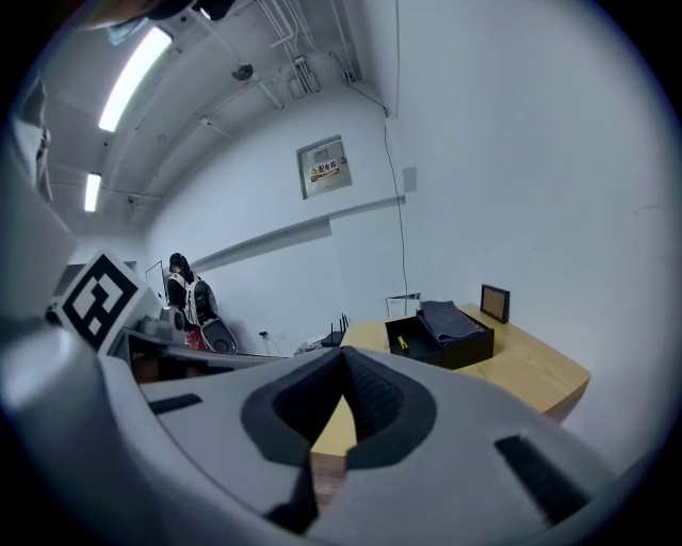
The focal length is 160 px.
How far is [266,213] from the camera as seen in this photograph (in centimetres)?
147.0

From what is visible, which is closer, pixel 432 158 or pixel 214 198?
pixel 432 158

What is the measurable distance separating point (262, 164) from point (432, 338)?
2.035 metres

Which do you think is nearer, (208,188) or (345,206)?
(345,206)

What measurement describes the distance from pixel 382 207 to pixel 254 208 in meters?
1.283

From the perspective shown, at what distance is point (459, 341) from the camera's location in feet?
0.995

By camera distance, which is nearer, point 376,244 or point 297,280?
point 376,244

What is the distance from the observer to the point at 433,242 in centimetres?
97.6

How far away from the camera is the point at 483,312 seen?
1.661 feet

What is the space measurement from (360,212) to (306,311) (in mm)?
1092

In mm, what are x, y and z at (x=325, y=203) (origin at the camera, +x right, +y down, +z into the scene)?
(-138, -571, 1315)

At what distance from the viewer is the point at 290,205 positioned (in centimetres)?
140.1

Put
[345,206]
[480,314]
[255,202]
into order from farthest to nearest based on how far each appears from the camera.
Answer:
1. [255,202]
2. [345,206]
3. [480,314]

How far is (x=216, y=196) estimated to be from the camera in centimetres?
165.5

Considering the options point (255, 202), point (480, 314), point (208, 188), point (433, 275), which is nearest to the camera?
point (480, 314)

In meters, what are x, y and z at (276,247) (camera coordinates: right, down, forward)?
(-0.690, -0.231, 1.624)

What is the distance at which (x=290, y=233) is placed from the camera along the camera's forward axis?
1572 millimetres

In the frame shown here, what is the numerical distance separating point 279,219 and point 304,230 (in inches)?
10.27

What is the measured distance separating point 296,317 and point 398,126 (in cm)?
199.7

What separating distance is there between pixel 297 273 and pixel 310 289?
0.208 meters

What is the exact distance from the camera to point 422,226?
1.116m

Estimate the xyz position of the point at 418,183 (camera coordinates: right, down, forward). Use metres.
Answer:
(0.554, -0.621, 1.019)

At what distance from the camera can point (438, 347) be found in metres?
0.335
